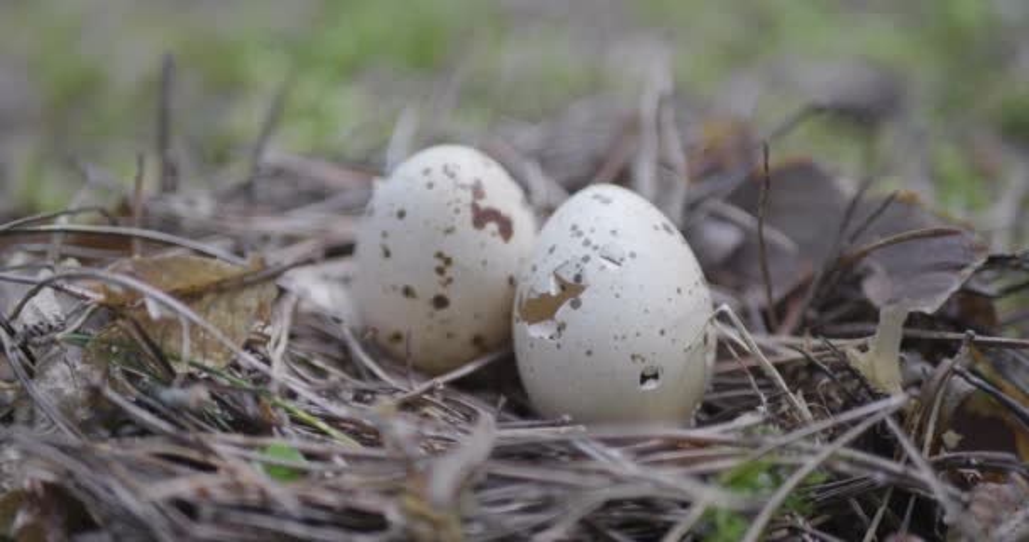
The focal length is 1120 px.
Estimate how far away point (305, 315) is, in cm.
17.3
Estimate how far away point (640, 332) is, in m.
0.145
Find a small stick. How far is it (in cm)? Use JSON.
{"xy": [762, 239], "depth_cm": 15.6}
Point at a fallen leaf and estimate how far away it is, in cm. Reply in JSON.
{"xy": [200, 297], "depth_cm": 14.6}
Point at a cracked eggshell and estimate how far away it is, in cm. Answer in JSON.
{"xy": [613, 314], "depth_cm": 14.5}
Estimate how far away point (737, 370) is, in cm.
16.4
